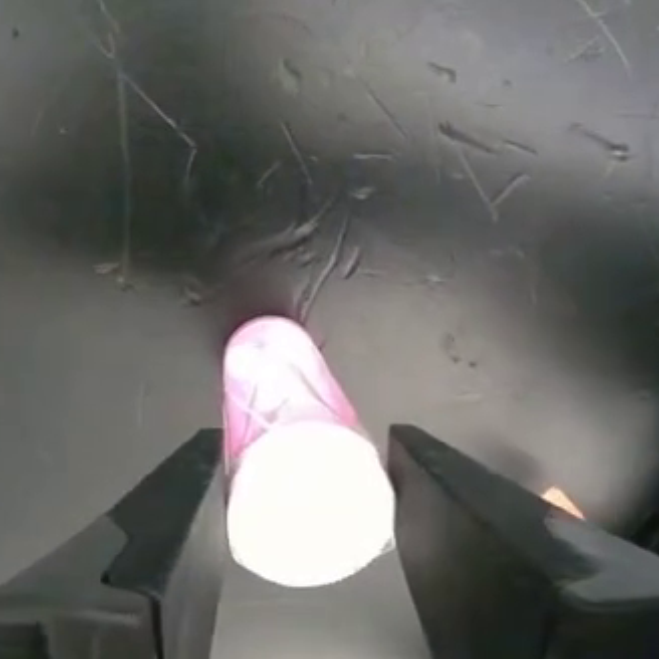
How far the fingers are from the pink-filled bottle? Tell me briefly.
From the end effector fingertips to the pink-filled bottle it is 19 millimeters.
